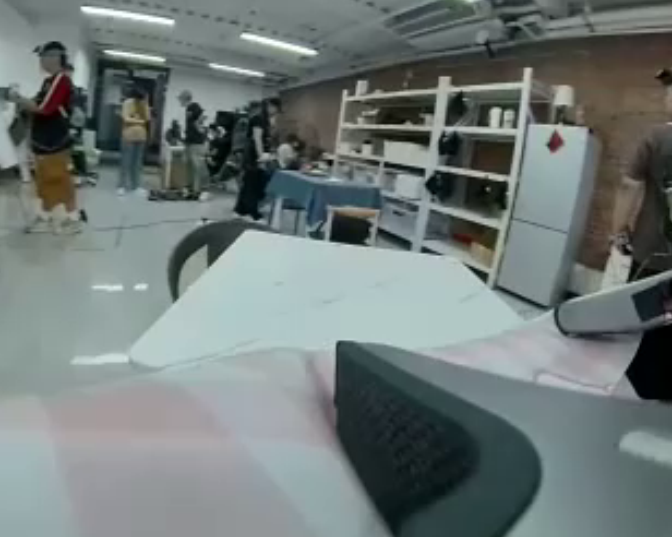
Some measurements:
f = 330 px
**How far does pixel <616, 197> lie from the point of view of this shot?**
2.41 m

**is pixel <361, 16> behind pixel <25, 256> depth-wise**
yes

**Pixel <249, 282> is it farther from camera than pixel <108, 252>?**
no

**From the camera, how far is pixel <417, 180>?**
3.42 m

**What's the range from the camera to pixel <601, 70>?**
2.24 m

